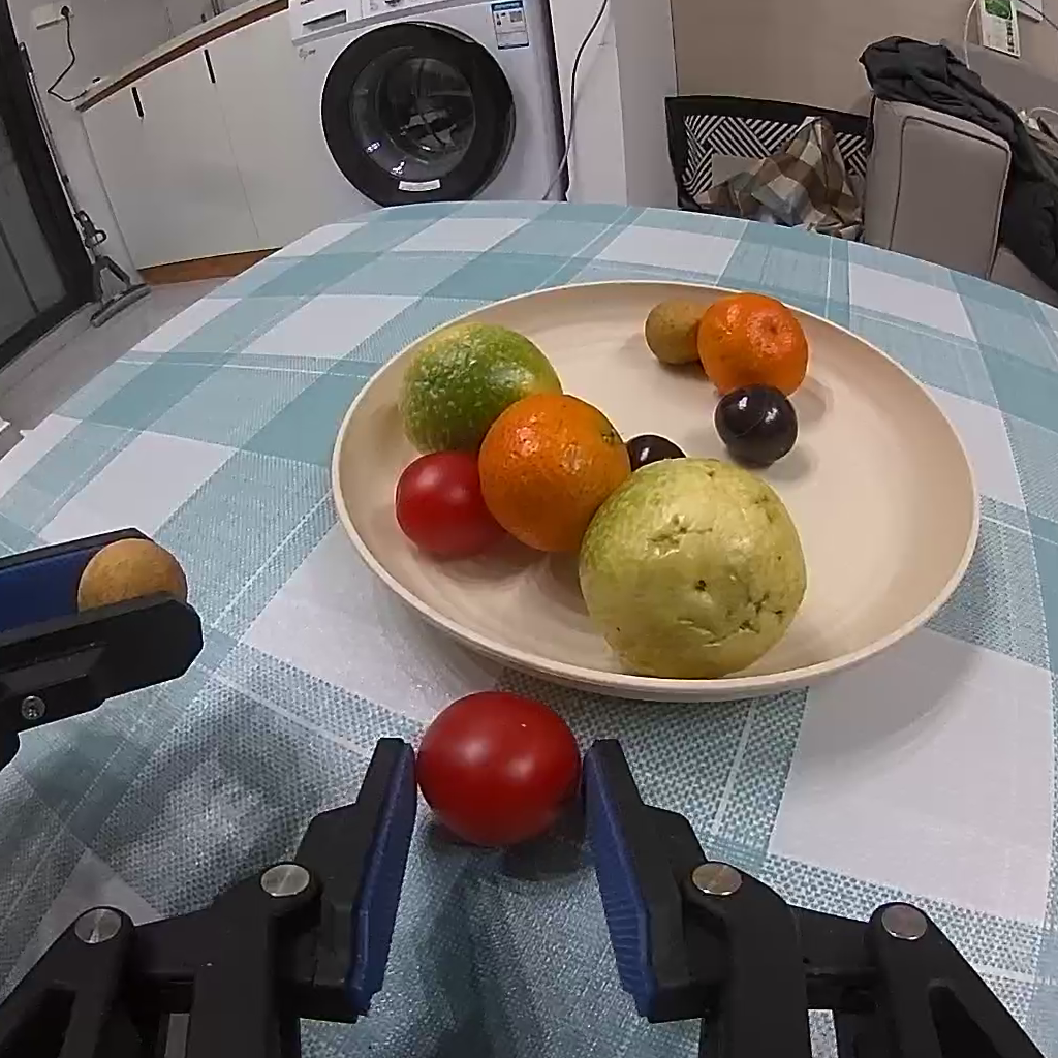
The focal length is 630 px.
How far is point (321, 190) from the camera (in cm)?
139.8
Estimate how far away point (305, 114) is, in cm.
120.9
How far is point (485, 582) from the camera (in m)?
0.173
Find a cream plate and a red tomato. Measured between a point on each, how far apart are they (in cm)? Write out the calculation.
Cream plate: at (881, 471), depth: about 17.9 cm
Red tomato: at (499, 766), depth: about 11.2 cm
Gap in the image plane: about 14.7 cm
Depth gap = 17.9 - 11.2 = 6.7 cm
Total distance = sqrt(gap in the image plane^2 + depth gap^2) = sqrt(14.7^2 + 6.7^2) = 16.2 cm
